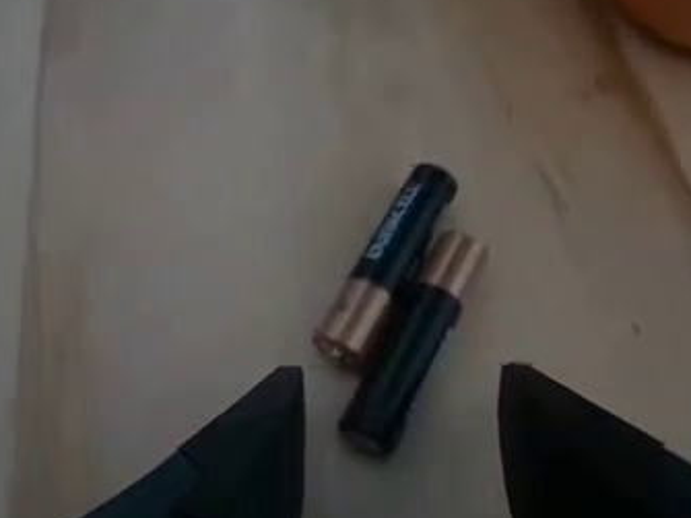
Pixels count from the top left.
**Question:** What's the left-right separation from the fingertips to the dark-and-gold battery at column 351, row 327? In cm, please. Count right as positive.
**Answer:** -0.6

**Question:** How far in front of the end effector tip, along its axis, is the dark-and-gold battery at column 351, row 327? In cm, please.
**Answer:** 1.1

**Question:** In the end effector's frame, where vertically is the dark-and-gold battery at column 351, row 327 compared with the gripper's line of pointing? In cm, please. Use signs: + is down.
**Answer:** -0.7

